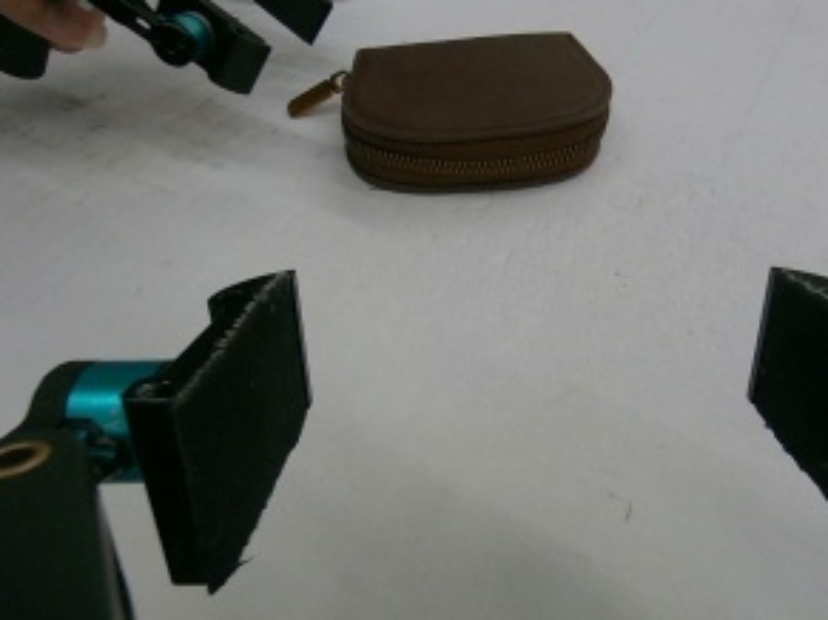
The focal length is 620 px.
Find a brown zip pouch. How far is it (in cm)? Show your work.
Pixel: (476, 106)
Edge pixels: (344, 123), (610, 103)
Size in pixels = sqrt((610 - 344)^2 + (123 - 103)^2) = 267 px
Physical size ≈ 10.1 cm
Distance from the camera = focal length * physical size / size in pixels = 620 * 10.1 / 267 = 23.5 cm
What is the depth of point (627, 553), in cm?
14.4
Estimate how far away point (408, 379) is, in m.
0.179
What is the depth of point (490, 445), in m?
0.164
